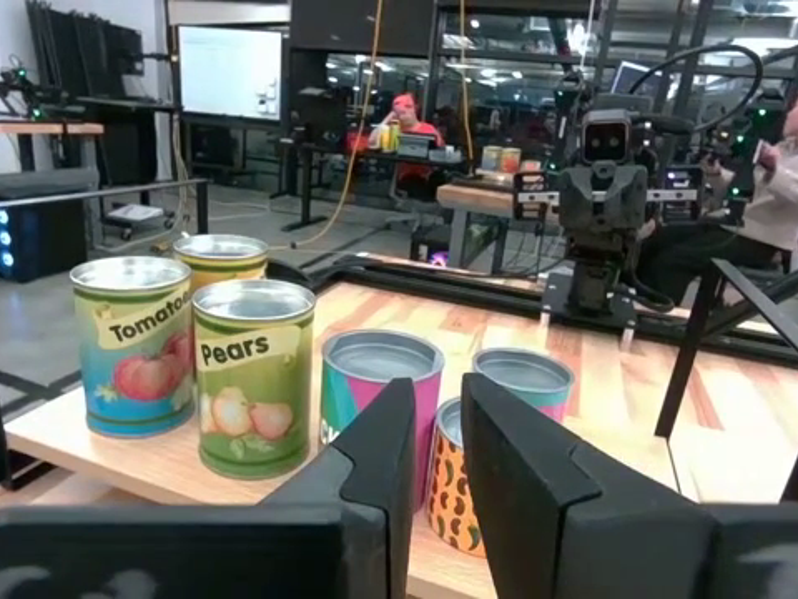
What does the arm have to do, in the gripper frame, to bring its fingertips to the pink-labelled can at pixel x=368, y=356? 0.8 in left, 3.0 in down, 7.0 in forward
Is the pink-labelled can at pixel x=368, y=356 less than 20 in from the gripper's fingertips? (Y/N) Y
